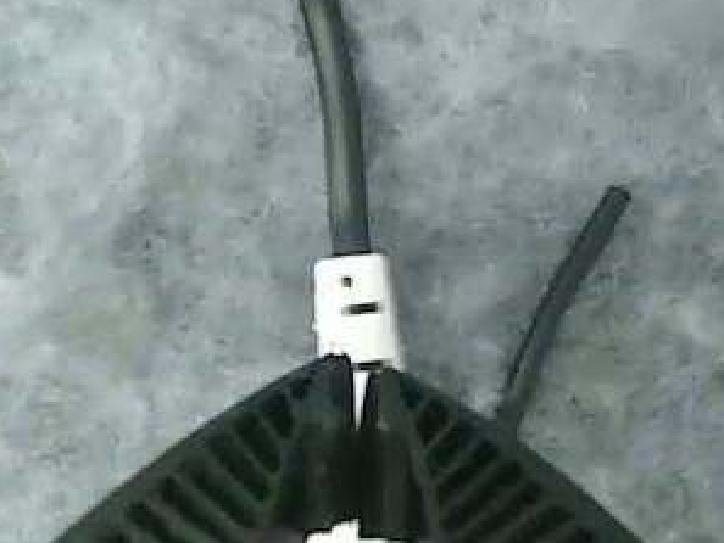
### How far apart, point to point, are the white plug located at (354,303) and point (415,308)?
roughly 16 mm

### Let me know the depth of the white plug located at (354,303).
roughly 143 mm

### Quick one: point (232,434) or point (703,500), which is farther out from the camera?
point (703,500)

